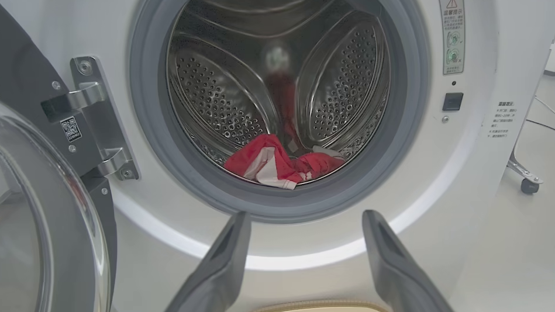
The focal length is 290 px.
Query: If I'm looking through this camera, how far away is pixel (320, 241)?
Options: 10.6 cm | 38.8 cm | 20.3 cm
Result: 38.8 cm
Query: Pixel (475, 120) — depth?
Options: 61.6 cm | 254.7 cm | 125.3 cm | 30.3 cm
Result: 30.3 cm
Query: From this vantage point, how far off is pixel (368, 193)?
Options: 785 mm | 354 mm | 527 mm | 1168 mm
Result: 354 mm
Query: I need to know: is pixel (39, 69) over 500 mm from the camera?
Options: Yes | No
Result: No
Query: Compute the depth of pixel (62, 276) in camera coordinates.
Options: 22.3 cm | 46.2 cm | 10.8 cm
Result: 22.3 cm
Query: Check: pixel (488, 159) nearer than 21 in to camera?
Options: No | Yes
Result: Yes
